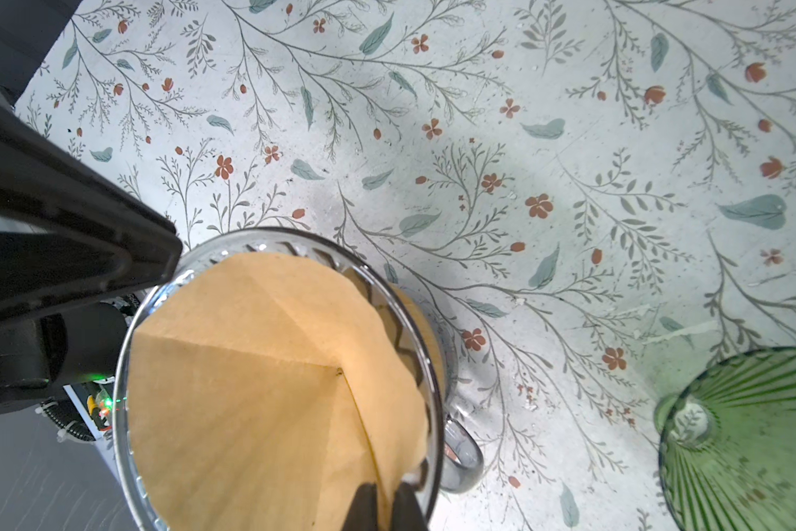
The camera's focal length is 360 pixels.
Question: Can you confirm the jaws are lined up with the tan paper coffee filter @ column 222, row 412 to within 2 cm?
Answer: No.

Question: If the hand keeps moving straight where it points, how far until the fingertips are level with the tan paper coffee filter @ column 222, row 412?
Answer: About 4.2 cm.

